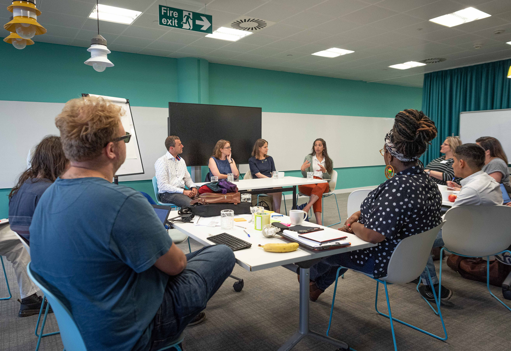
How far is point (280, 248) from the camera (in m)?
1.626
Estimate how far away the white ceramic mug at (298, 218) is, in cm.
209.2
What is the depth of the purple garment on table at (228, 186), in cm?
272.7
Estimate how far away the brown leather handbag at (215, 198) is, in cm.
254.1
